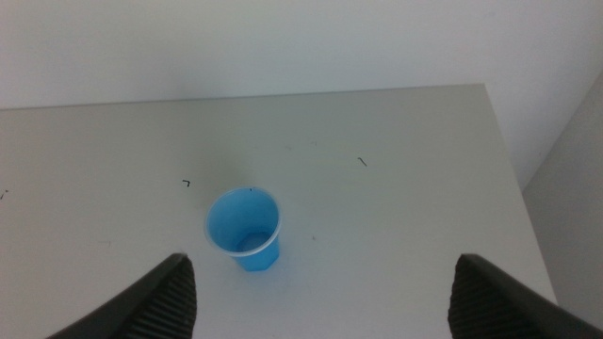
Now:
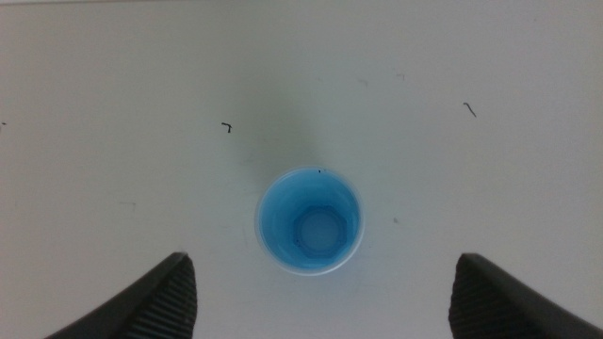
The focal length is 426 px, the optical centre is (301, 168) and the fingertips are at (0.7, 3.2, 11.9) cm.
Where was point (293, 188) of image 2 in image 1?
[233, 209]
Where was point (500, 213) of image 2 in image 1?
[394, 229]
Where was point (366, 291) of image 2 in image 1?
[295, 291]
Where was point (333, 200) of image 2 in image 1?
[265, 223]
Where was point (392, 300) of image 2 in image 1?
[316, 297]
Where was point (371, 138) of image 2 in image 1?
[294, 184]
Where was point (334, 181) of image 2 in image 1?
[263, 197]
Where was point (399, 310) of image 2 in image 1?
[322, 303]
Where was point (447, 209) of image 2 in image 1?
[354, 229]
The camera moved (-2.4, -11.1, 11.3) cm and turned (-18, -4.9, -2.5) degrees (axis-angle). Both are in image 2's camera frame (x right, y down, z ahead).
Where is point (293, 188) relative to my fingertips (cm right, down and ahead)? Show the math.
In image 1: (233, 209)
Lens distortion: small
Without the rotation = (233, 209) rotated by (18, 4.9, 2.5) degrees = (270, 71)
Disparity in y = 71 − 188 = -117 px
Pixels from centre = 71 − 168 = -97 px
Depth = (focal length × move down − pixels from centre × move ahead) / disparity = (426 × (-11.1) − (-97) × 11.3) / (-117) = (-4728.6 − (-1096.1)) / (-117) = -3632.5 / (-117) = 31.0 cm
Right of the camera = (x − centre x) × depth / focal length = (293 − 301) × 31.0 / 426 = -0.6 cm
Down from the camera = (y − centre y) × depth / focal length = (188 − 168) × 31.0 / 426 = 1.5 cm
From the fingertips = (right, down, depth) − fingertips = (-0.6, 1.5, 31.0) − (0.7, 3.2, 11.9) = (-1.3, -1.7, 19.1) cm
Between the fingers? no
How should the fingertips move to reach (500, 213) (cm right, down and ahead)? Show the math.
In image 1: (394, 229)
Lens distortion: small
Without the rotation = (394, 229) rotated by (18, 4.9, 2.5) degrees = (434, 99)
Disparity in y = 99 − 213 = -114 px
Pixels from centre = 99 − 168 = -69 px
Depth = (focal length × move down − pixels from centre × move ahead) / disparity = (426 × (-11.1) − (-69) × 11.3) / (-114) = (-4728.6 − (-779.7)) / (-114) = -3948.9 / (-114) = 34.6 cm
Right of the camera = (x − centre x) × depth / focal length = (500 − 301) × 34.6 / 426 = 16.2 cm
Down from the camera = (y − centre y) × depth / focal length = (213 − 168) × 34.6 / 426 = 3.7 cm
From the fingertips = (right, down, depth) − fingertips = (16.2, 3.7, 34.6) − (0.7, 3.2, 11.9) = (15.5, 0.5, 22.7) cm
Between the fingers? no
